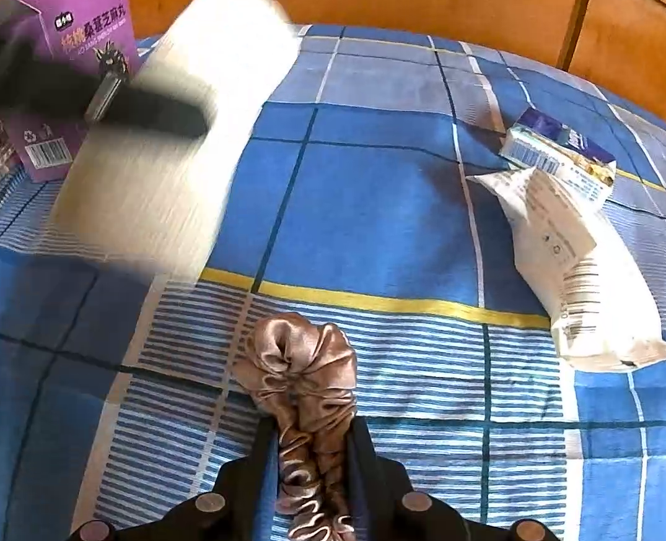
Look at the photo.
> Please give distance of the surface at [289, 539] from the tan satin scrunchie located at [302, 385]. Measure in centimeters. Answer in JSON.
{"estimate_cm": 4.7}
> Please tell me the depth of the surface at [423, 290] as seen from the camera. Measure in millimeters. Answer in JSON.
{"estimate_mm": 154}
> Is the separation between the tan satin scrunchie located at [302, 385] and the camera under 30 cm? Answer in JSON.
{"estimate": true}
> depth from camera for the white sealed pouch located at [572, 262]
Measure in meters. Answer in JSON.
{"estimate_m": 0.130}
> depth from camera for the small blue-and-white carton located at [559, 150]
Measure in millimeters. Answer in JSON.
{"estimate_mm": 196}
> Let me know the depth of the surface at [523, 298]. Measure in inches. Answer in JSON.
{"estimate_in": 6.1}
